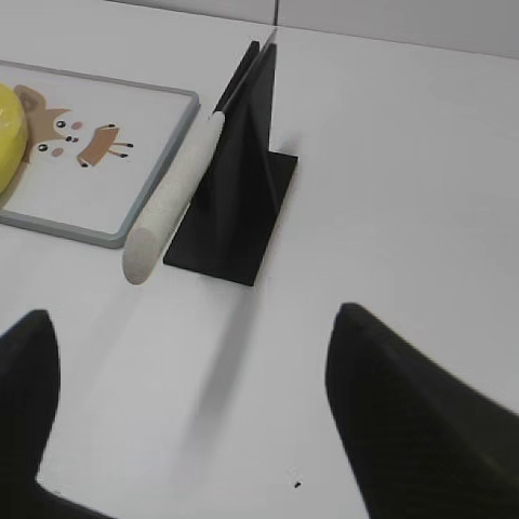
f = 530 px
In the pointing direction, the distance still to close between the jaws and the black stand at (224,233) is 27.5 cm.
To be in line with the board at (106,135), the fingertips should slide 8.2 cm left.
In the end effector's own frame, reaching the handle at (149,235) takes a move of 2.1 cm left, 3.7 cm down and 14.9 cm forward.
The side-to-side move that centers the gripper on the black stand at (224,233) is 2.7 cm right.
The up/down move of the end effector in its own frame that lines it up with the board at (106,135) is 5.2 cm down.
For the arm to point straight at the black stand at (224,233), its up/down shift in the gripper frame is 9.2 cm down.
